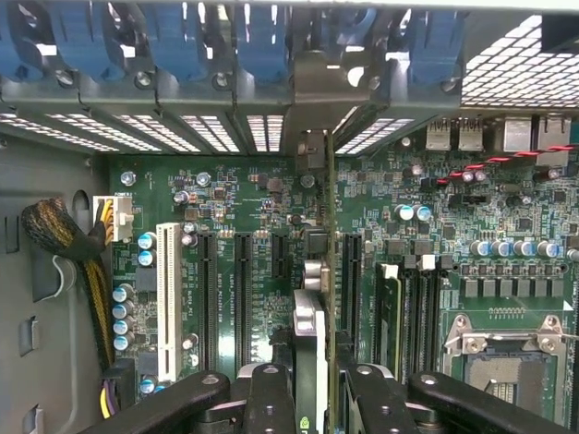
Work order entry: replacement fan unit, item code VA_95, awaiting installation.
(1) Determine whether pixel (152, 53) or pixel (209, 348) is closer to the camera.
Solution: Pixel (152, 53).
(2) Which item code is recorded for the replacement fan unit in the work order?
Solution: The recorded item code is VA_95.
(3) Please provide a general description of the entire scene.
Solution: The photo looks into an open metal computer case containing a green circuit board with expansion slots, capacitors and connectors. A dark gripper reaches in from the bottom edge and holds a narrow upright item above the board. Blue parts line the top of the case, and a bundle of black and yellow cables runs along the left side.
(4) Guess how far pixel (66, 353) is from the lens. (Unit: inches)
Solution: 6.8 inches.
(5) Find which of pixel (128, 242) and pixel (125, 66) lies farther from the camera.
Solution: Pixel (128, 242).
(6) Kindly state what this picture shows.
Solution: The picture shows a robotic or hand-held gripper working inside an open computer case.
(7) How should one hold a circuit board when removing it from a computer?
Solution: By its edges, avoiding the components.
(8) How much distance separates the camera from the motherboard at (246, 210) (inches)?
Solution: 8.2 inches.
